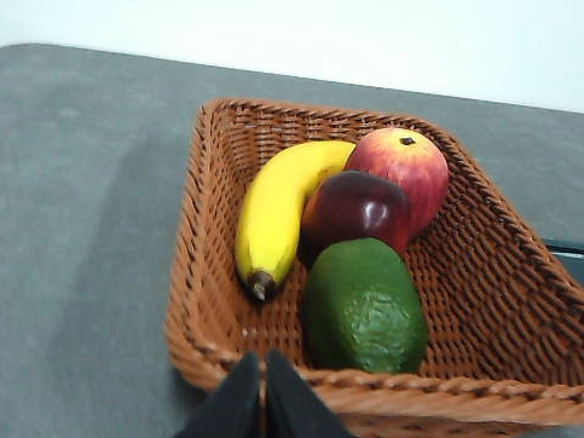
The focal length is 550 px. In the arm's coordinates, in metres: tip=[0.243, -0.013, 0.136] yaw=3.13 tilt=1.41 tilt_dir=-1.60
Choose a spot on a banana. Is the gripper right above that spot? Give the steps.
Banana: at (278, 206)
Spot straight below the gripper: below the picture
Offset right in the picture ≈ 0.017 m
Offset up in the picture ≈ 0.199 m
Picture right, in the arm's axes = (cos(yaw), sin(yaw)) = (cos(3.13), sin(3.13)) = (-1.000, 0.012)
Picture up, in the arm's axes = (-sin(yaw), cos(yaw)) = (-0.012, -1.000)
Move = offset right * picture right + offset up * picture up = 0.017 * (-1.000, 0.012) + 0.199 * (-0.012, -1.000) = (-0.019, -0.199) m
Target = tip + move = (0.243, -0.013) + (-0.019, -0.199) = (0.224, -0.212) m
Length of the move = sqrt((-0.019)^2 + (-0.199)^2) = 0.200 m
Lined up (within 0.02 m)? 0.200 >= 0.02, so no
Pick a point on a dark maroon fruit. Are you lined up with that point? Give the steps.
Dark maroon fruit: at (356, 208)
Spot straight below the gripper: below the picture
Offset right in the picture ≈ 0.059 m
Offset up in the picture ≈ 0.184 m
Picture right, in the arm's axes = (cos(yaw), sin(yaw)) = (cos(3.13), sin(3.13)) = (-1.000, 0.012)
Picture up, in the arm's axes = (-sin(yaw), cos(yaw)) = (-0.012, -1.000)
Move = offset right * picture right + offset up * picture up = 0.059 * (-1.000, 0.012) + 0.184 * (-0.012, -1.000) = (-0.061, -0.183) m
Target = tip + move = (0.243, -0.013) + (-0.061, -0.183) = (0.182, -0.196) m
Length of the move = sqrt((-0.061)^2 + (-0.183)^2) = 0.193 m
Lined up (within 0.02 m)? 0.193 >= 0.02, so no
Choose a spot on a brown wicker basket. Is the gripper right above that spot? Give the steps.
Brown wicker basket: at (219, 321)
Spot straight below the gripper: below the picture
Offset right in the picture ≈ -0.010 m
Offset up in the picture ≈ 0.114 m
Picture right, in the arm's axes = (cos(yaw), sin(yaw)) = (cos(3.13), sin(3.13)) = (-1.000, 0.012)
Picture up, in the arm's axes = (-sin(yaw), cos(yaw)) = (-0.012, -1.000)
Move = offset right * picture right + offset up * picture up = -0.010 * (-1.000, 0.012) + 0.114 * (-0.012, -1.000) = (0.009, -0.114) m
Target = tip + move = (0.243, -0.013) + (0.009, -0.114) = (0.252, -0.127) m
Length of the move = sqrt(0.009^2 + (-0.114)^2) = 0.114 m
Lined up (within 0.02 m)? 0.114 >= 0.02, so no
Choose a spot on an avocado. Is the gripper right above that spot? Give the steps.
Avocado: at (364, 309)
Spot straight below the gripper: below the picture
Offset right in the picture ≈ 0.053 m
Offset up in the picture ≈ 0.104 m
Picture right, in the arm's axes = (cos(yaw), sin(yaw)) = (cos(3.13), sin(3.13)) = (-1.000, 0.012)
Picture up, in the arm's axes = (-sin(yaw), cos(yaw)) = (-0.012, -1.000)
Move = offset right * picture right + offset up * picture up = 0.053 * (-1.000, 0.012) + 0.104 * (-0.012, -1.000) = (-0.054, -0.103) m
Target = tip + move = (0.243, -0.013) + (-0.054, -0.103) = (0.189, -0.116) m
Length of the move = sqrt((-0.054)^2 + (-0.103)^2) = 0.116 m
Lined up (within 0.02 m)? 0.116 >= 0.02, so no
